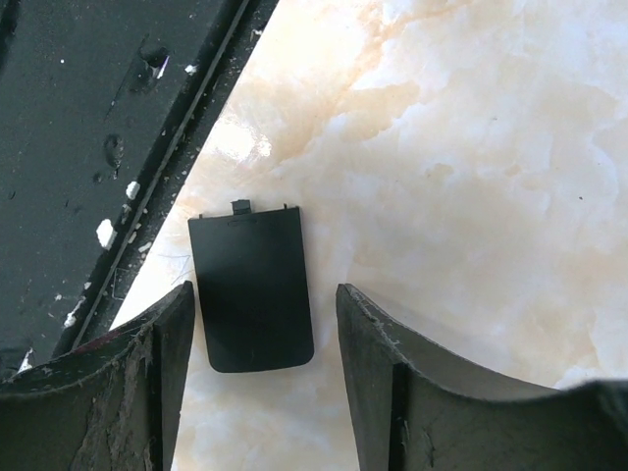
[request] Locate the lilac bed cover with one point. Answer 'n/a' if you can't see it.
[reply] n/a
[request] From where this photo was taken, how far away is the small cover? Roughly is fine. Answer 'n/a' if you can't see it.
[reply] It's roughly 6 in from the lens.
